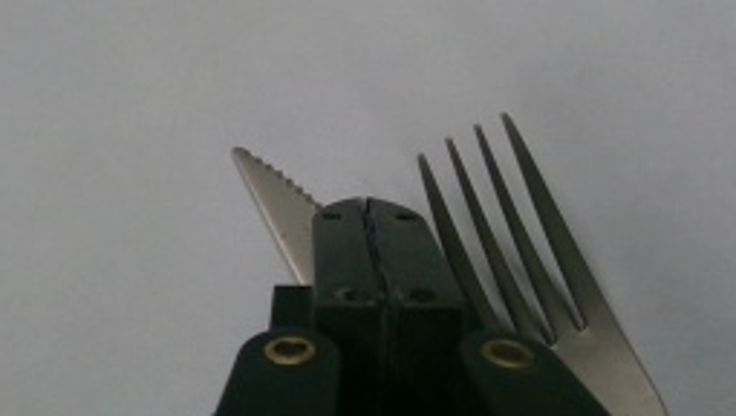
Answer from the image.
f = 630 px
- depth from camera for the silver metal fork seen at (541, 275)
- 11.8 centimeters
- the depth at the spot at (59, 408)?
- 11.7 centimeters
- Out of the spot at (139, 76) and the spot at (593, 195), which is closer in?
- The spot at (593, 195)
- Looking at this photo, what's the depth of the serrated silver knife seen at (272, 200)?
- 12.8 centimeters
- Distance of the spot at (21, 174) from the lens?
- 13.9 centimeters
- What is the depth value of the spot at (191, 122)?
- 13.9 centimeters
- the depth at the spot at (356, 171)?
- 13.0 centimeters
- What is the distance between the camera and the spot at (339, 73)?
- 14.0 centimeters
